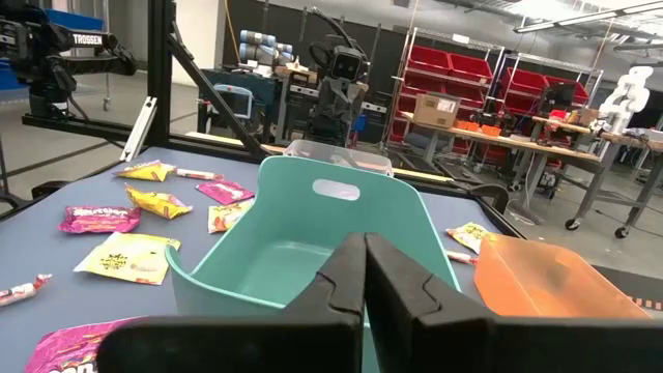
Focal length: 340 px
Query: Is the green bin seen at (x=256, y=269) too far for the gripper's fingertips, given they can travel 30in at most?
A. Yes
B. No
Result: B.
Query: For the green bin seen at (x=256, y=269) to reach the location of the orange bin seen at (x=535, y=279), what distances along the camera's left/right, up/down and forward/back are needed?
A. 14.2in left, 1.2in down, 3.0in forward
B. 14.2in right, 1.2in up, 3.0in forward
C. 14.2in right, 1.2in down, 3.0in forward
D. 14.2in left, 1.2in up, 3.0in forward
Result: C.
